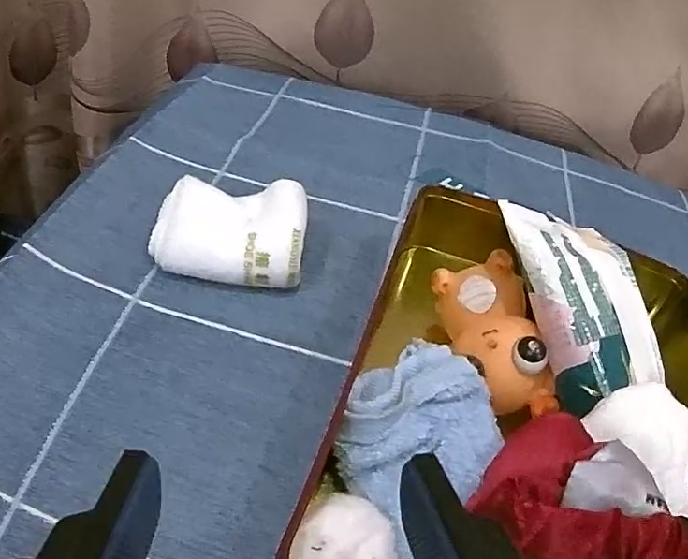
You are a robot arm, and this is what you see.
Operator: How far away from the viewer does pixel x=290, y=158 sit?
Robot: Approximately 402 millimetres.
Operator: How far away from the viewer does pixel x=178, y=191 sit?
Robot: Approximately 304 millimetres.
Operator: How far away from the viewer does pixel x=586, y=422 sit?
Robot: Approximately 197 millimetres.
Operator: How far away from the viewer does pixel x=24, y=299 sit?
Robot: Approximately 265 millimetres.
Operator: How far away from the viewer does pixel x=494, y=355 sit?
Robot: Approximately 245 millimetres.
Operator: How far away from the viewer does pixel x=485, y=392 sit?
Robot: Approximately 225 millimetres.
